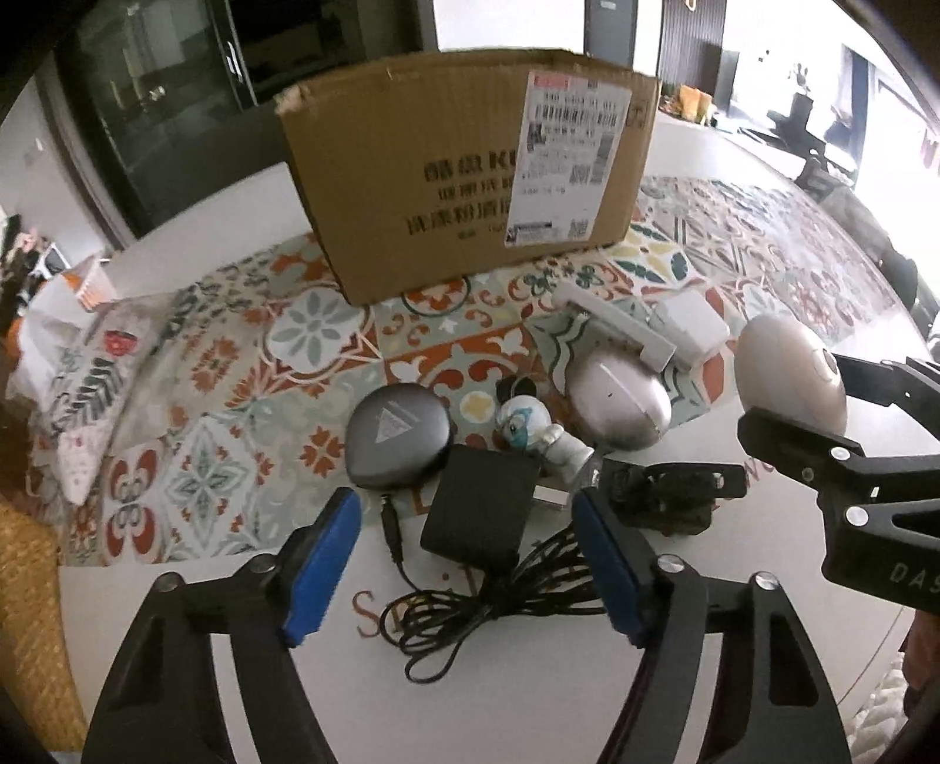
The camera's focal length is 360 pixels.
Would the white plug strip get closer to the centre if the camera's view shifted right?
Yes.
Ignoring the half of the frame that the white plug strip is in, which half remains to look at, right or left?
Left.
